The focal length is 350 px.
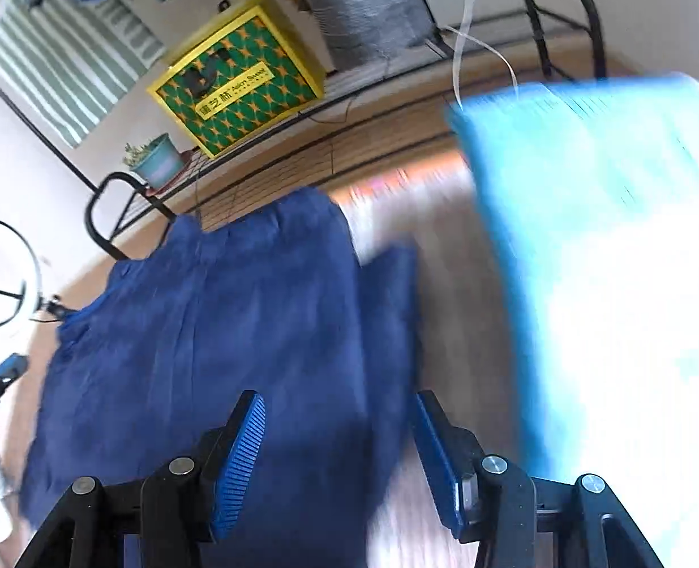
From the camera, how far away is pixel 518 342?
0.348 feet

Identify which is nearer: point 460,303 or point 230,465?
point 230,465

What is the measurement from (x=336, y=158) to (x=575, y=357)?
926 millimetres

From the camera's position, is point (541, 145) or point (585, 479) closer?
point (585, 479)

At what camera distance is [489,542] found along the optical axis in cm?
4.9

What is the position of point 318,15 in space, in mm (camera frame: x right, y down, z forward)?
(-46, -442, 443)

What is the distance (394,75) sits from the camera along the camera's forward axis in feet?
2.149

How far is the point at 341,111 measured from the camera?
1.034 meters

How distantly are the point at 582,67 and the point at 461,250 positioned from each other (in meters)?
1.070

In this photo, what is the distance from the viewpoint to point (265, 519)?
0.142 meters

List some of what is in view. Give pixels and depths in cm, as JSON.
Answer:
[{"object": "turquoise garment", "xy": [628, 300], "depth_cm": 8.9}]

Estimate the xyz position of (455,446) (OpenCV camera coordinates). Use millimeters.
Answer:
(28, 42, 81)

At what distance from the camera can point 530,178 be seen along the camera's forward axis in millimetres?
134

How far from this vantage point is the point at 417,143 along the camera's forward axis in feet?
2.695

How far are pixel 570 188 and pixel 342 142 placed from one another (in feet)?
3.034

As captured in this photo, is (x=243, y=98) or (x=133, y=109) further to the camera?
(x=133, y=109)

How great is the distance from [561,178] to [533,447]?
0.362 ft

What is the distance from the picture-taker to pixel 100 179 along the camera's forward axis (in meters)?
1.198
